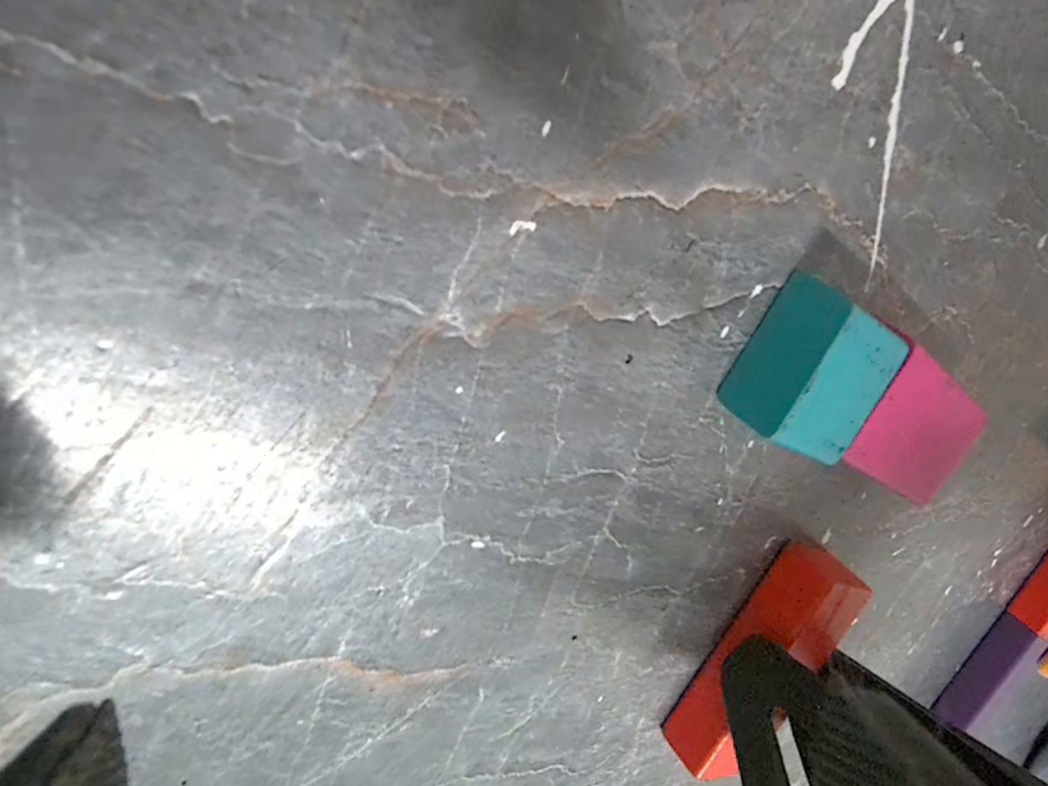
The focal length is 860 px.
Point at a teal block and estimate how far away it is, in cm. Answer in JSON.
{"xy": [821, 358], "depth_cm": 16.1}
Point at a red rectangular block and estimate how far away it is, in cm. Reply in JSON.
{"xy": [804, 608], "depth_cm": 20.9}
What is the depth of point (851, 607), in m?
0.217
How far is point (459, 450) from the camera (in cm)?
13.9
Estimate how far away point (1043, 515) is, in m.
0.335
